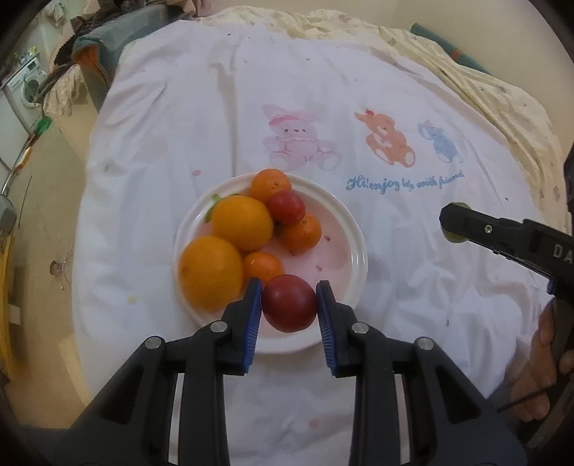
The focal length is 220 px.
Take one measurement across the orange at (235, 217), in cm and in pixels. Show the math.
Physical span ≈ 6.5 cm
Edge pixels: (214, 205), (270, 239)
Span in pixels = √((270 - 214)² + (239 - 205)²) = 66 px
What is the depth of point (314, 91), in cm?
37.5
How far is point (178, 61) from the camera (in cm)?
37.3
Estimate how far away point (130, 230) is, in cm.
20.1
